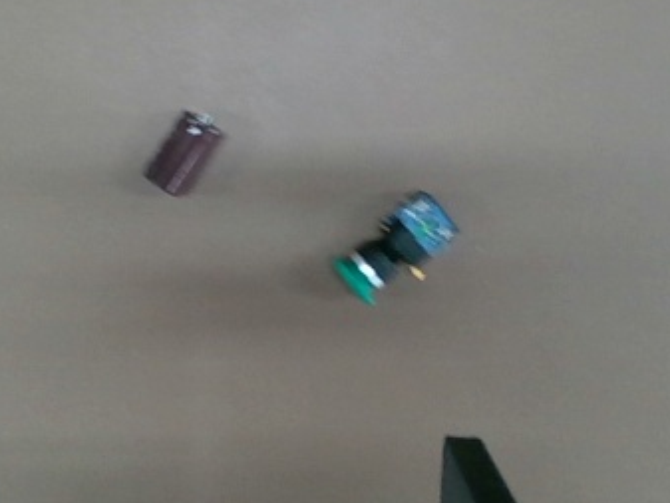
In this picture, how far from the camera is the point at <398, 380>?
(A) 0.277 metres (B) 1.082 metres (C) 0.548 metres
C
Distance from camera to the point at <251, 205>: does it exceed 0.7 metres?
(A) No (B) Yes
A
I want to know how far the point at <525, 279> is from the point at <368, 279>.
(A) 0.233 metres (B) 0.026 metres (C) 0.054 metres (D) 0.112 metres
D
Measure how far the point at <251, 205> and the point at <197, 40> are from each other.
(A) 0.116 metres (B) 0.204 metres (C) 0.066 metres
A
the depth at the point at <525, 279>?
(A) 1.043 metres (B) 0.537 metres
B
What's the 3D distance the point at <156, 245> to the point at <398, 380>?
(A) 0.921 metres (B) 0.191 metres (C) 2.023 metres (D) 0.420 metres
B
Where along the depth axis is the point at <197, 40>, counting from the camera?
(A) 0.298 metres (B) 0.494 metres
B
